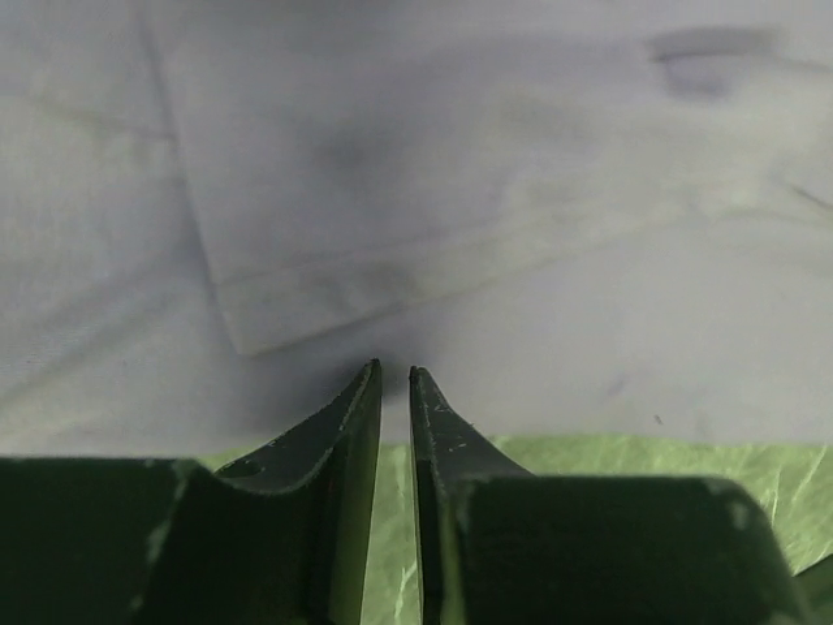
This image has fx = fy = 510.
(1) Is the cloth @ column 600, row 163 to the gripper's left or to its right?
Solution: right
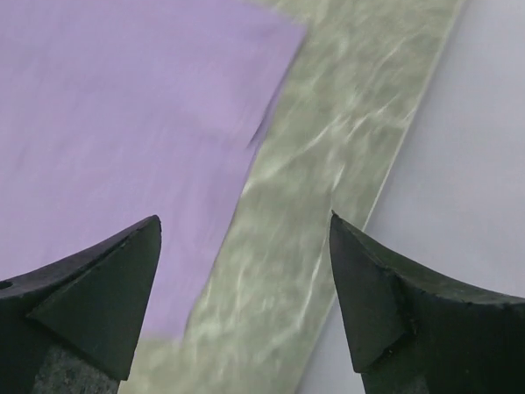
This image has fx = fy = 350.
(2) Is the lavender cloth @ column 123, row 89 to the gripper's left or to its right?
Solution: left
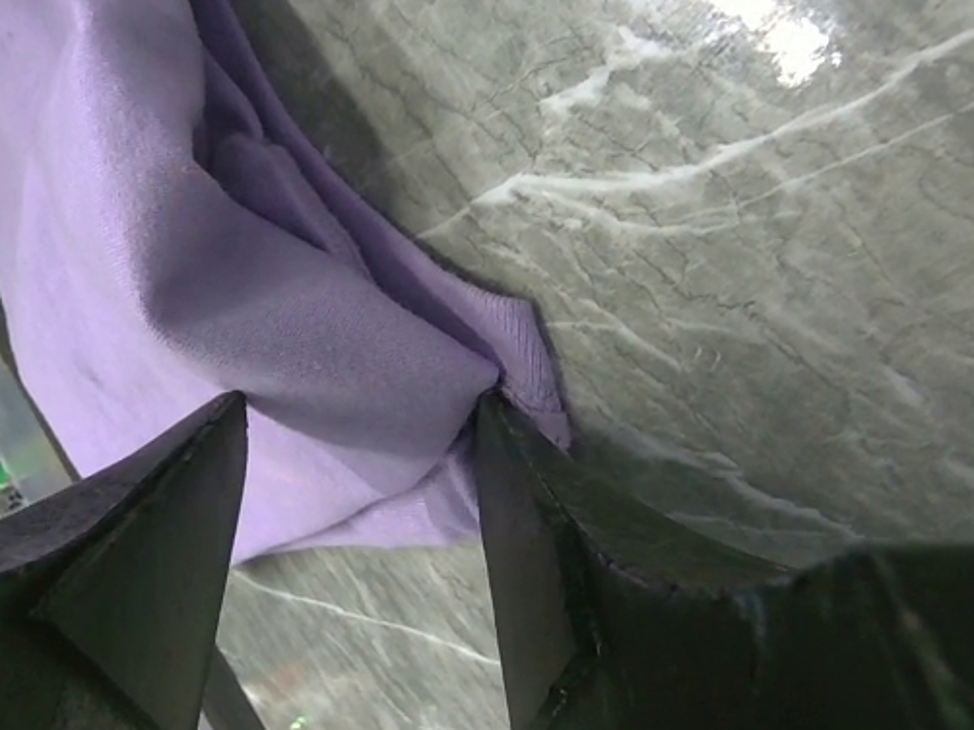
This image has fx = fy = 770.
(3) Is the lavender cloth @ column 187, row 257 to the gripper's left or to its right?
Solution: left
